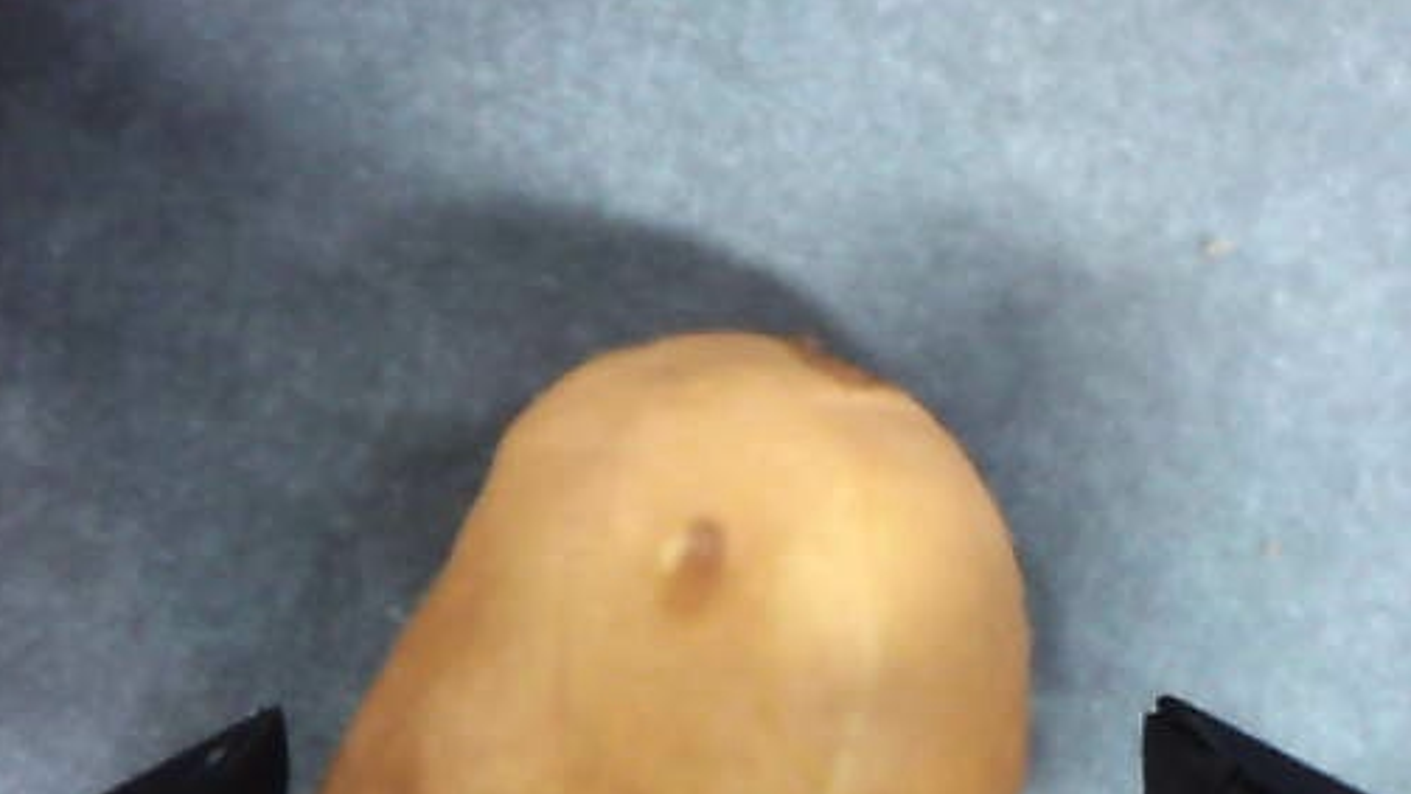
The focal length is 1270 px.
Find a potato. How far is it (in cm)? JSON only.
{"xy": [683, 744], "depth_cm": 9.5}
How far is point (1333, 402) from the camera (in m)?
0.14
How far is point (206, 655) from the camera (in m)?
0.15
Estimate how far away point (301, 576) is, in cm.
14.6
